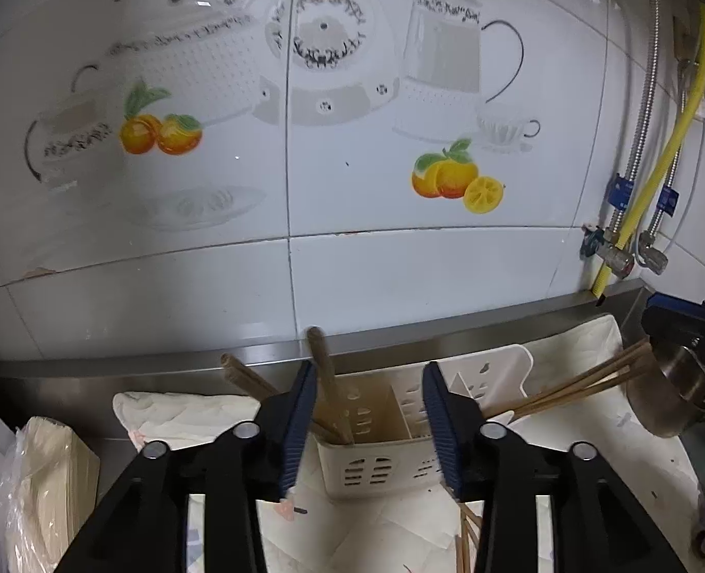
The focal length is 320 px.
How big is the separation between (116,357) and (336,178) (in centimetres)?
28.6

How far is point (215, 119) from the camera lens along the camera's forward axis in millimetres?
182

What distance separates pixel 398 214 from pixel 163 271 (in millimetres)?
205

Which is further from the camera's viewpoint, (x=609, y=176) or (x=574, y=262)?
(x=574, y=262)

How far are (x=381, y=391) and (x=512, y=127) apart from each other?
26.0 centimetres

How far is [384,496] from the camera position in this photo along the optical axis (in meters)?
0.27

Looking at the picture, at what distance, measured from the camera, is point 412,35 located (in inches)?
6.93

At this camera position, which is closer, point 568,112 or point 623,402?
point 568,112

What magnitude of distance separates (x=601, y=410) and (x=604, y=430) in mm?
38

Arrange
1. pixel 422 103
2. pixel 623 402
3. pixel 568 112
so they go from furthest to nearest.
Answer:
pixel 623 402
pixel 568 112
pixel 422 103

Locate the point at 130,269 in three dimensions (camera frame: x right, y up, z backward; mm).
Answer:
(-190, 15, -223)

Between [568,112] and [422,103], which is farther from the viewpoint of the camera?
[568,112]

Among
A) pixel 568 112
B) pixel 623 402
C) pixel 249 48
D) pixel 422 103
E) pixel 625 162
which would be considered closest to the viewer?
pixel 249 48

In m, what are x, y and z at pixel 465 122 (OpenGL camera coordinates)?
(0.091, 0.135, -0.225)

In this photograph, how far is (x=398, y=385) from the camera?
0.25 metres

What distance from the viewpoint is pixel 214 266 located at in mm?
245

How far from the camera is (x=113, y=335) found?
25.1 centimetres

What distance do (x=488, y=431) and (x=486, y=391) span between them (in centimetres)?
24.7

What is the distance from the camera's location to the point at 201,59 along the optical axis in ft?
0.51

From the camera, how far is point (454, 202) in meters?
0.27

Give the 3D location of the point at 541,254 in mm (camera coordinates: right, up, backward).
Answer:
(227, 40, -333)

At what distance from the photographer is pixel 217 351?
0.29 m

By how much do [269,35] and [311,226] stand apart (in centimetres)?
15.2
